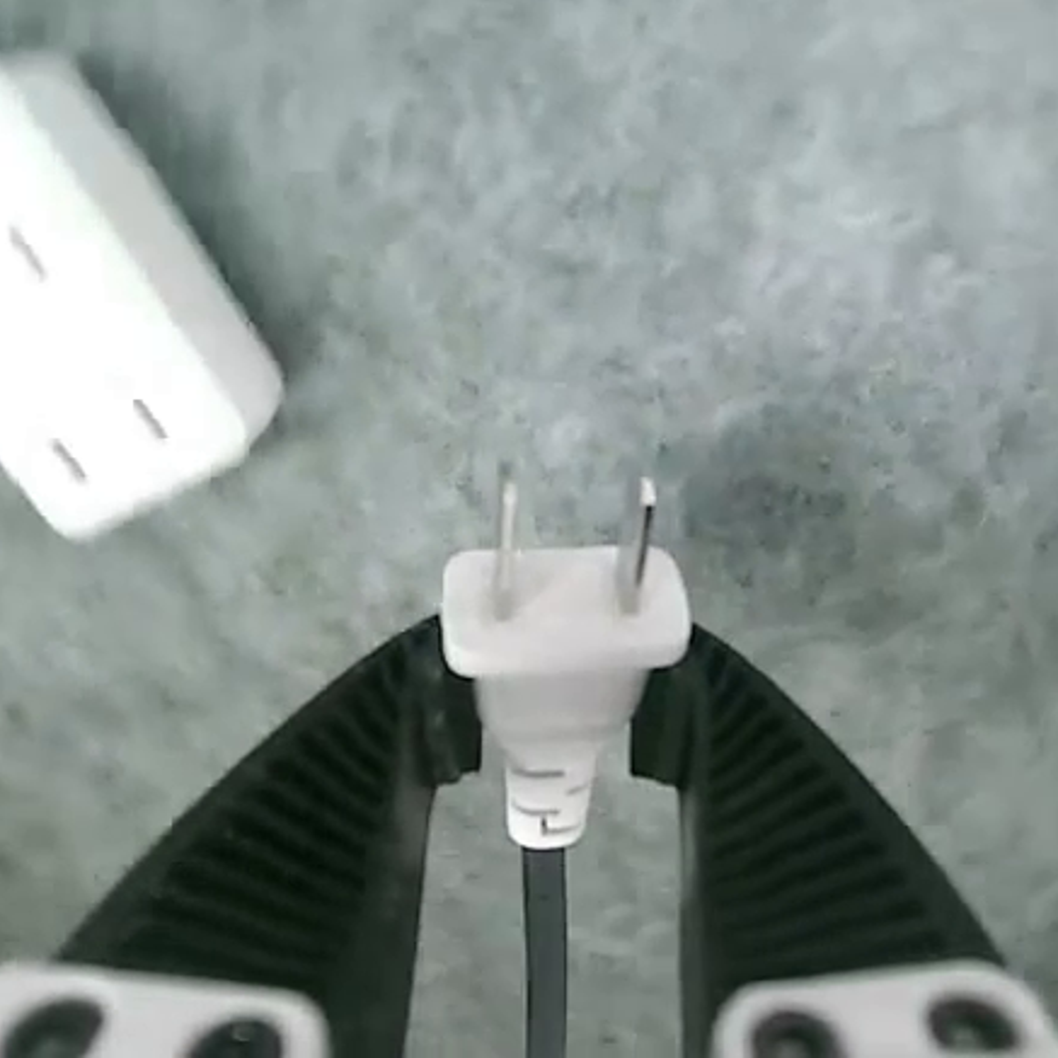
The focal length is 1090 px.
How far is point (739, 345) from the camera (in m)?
0.144
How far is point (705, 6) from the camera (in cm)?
12.7
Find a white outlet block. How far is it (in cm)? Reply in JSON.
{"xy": [39, 296], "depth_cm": 12.2}
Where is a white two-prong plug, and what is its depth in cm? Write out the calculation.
Pixel: (562, 604)
Endpoints: (446, 659), (679, 659)
Apparent span = 679 - 446 = 233 px
Actual span ≈ 2.5 cm
Distance = focal length · actual span / apparent span = 1090 · 2.5 / 233 = 11.7 cm
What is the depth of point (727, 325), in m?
0.143
